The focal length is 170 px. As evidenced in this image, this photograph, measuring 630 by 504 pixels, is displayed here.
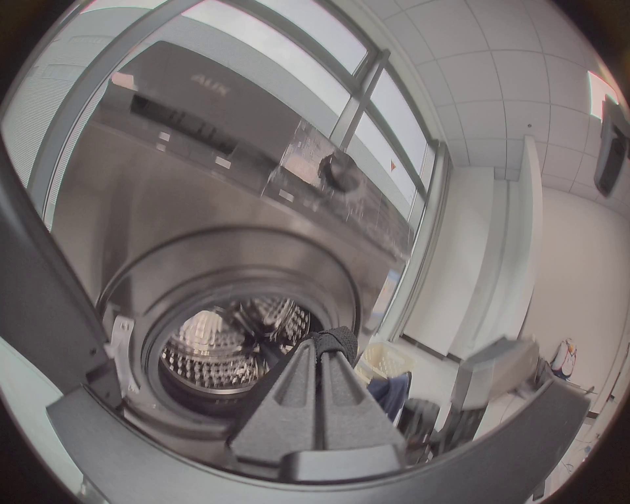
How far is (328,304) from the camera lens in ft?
0.925

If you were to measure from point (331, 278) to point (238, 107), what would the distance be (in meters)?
0.255

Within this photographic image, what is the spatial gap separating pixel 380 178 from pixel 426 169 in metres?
1.088

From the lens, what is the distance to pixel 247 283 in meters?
0.192

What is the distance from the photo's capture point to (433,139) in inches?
73.05

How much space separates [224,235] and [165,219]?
0.201 ft

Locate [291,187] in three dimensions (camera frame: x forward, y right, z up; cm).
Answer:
(18.5, -2.6, 7.2)

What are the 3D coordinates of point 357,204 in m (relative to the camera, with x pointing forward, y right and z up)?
(0.247, 0.064, 0.070)

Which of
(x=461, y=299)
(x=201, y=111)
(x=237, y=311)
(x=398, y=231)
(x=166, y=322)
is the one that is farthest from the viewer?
(x=461, y=299)

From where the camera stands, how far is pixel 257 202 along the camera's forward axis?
0.172 metres

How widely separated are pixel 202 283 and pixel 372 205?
0.877 ft

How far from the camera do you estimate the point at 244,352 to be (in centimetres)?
50.4

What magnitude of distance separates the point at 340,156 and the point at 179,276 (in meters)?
0.238

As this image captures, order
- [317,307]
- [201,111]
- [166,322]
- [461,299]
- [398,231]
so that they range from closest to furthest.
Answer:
[201,111]
[166,322]
[317,307]
[398,231]
[461,299]

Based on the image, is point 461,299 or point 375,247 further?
point 461,299

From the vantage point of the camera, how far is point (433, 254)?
6.695ft

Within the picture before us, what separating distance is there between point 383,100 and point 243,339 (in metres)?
2.028

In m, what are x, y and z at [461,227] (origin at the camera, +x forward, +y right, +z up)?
(1.877, 2.003, 0.334)

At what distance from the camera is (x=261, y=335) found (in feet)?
1.821

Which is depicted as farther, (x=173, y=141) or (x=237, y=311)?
(x=237, y=311)

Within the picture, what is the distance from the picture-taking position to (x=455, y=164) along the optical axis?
2.057m

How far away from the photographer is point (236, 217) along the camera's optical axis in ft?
0.541

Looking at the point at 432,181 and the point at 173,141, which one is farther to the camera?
the point at 432,181
